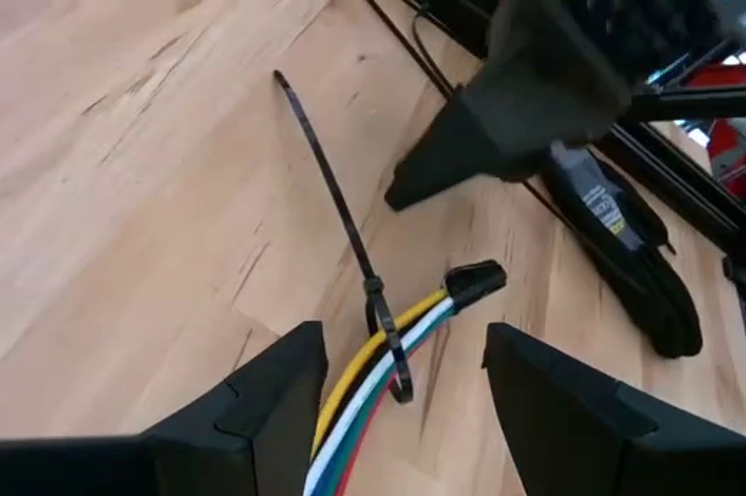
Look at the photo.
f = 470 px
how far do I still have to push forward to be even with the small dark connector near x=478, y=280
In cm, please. 12.8 centimetres
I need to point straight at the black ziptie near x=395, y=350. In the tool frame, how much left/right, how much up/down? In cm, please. 0.3 centimetres right and 5.2 centimetres down
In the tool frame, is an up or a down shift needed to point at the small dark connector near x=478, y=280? down
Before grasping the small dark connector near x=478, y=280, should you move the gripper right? yes
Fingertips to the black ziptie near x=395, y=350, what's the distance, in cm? 9.9 centimetres
